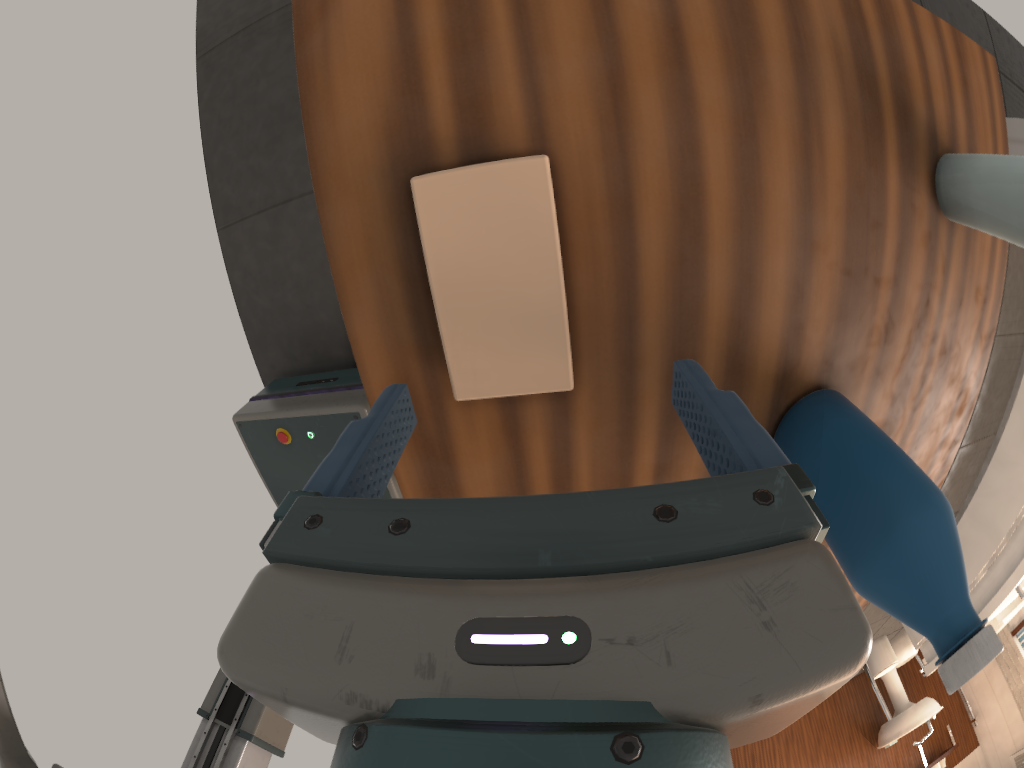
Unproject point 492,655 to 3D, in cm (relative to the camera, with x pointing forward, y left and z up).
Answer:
(4.5, 0.3, -3.7)

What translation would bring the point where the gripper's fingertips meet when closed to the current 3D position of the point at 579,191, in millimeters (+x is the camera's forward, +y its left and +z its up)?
(11, -21, 96)

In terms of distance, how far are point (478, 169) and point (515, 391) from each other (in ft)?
0.34

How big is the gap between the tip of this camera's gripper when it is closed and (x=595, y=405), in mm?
73

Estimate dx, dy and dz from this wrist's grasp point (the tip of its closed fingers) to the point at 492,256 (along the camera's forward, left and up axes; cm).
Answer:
(0.2, 2.0, 5.9)

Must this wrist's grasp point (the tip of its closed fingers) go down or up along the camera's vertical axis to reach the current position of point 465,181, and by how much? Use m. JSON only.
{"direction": "up", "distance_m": 0.088}

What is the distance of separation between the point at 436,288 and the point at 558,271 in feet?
0.18

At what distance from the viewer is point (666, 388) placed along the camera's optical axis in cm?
21.8

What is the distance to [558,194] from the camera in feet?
0.58

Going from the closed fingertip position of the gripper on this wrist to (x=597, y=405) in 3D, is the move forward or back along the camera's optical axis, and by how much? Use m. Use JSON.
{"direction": "forward", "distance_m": 0.062}

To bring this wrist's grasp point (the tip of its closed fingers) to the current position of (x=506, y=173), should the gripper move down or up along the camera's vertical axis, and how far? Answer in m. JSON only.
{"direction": "up", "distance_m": 0.091}

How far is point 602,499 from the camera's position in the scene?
7.2 cm

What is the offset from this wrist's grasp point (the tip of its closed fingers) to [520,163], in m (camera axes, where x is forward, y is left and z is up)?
(-0.017, 0.008, 0.094)

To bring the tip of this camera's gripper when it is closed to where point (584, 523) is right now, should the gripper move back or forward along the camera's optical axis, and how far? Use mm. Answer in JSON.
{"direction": "back", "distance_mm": 96}

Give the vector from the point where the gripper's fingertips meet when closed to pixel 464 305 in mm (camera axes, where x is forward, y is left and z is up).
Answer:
(12, 33, 39)

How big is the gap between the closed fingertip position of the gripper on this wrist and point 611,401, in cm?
7.6

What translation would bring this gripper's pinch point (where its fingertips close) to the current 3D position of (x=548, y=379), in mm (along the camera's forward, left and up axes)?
(26, -6, 6)

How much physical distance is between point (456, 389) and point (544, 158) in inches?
4.54

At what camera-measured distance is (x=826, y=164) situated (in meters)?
0.15

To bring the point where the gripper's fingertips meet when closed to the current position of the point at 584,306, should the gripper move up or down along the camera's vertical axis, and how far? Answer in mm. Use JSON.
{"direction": "up", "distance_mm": 44}
